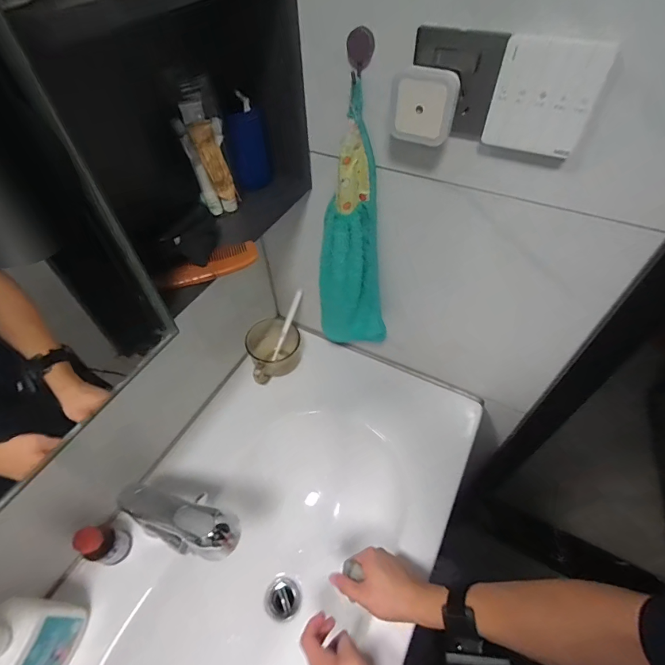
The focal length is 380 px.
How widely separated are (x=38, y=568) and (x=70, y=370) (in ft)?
0.992

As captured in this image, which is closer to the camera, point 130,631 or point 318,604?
point 130,631

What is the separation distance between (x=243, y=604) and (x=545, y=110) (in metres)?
0.826

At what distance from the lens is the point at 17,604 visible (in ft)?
1.493

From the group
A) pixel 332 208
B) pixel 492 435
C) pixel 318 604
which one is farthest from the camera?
pixel 492 435

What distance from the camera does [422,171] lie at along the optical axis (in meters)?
0.471

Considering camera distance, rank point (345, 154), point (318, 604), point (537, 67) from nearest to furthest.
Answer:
point (537, 67)
point (345, 154)
point (318, 604)

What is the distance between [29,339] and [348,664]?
0.682 m

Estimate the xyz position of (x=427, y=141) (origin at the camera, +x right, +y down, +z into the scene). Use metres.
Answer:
(0.100, -0.202, 0.400)

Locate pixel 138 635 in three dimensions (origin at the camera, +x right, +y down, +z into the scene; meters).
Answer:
(-0.291, 0.455, 0.568)

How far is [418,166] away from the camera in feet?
1.533

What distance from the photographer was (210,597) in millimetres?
643

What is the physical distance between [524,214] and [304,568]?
69.3 centimetres

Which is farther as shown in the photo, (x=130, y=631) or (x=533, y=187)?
(x=130, y=631)

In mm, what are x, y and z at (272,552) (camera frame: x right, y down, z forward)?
(-111, 410, 704)

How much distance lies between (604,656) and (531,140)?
475 millimetres

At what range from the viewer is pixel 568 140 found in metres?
0.358

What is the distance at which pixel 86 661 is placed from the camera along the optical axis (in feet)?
1.697

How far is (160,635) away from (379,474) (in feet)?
1.391

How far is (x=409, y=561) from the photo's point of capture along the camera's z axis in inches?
22.36

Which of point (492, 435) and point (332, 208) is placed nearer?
point (332, 208)

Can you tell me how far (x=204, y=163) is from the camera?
0.441 m

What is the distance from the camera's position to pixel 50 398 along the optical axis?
659 mm
